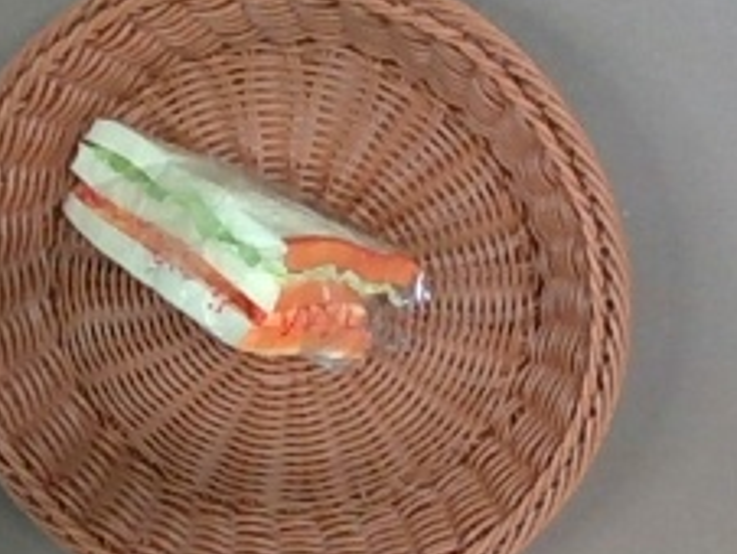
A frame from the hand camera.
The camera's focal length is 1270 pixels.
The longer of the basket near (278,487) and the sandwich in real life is the basket.
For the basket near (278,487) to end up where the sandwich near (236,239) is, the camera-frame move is 0.6cm left, 10.8cm up and 7.9cm back.
